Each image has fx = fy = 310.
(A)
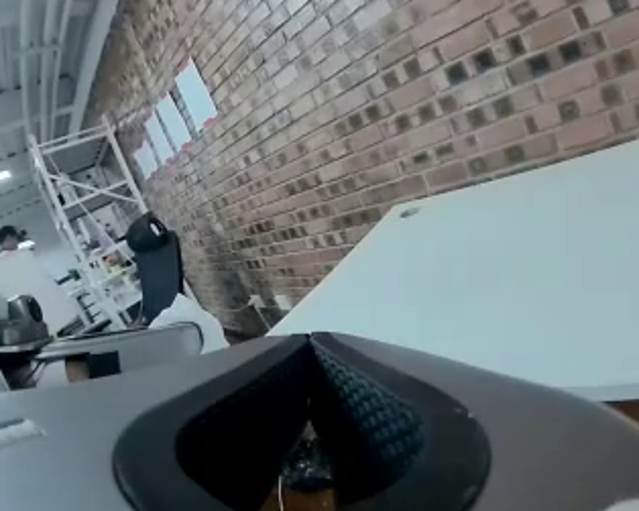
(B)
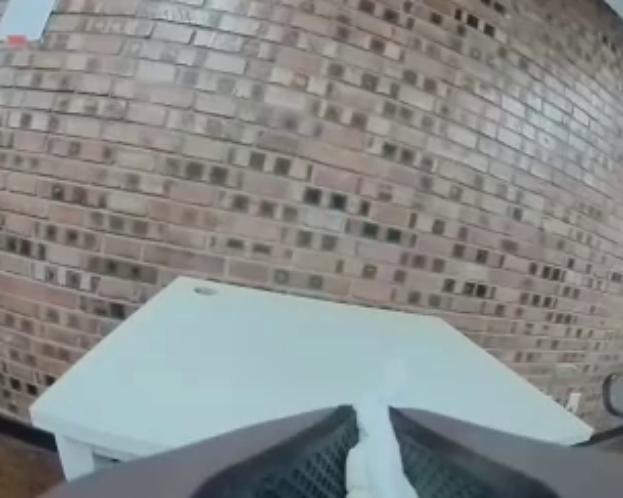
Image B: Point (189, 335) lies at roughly 0.52 m from the camera.
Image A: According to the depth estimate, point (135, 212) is 2.31 m from the camera.
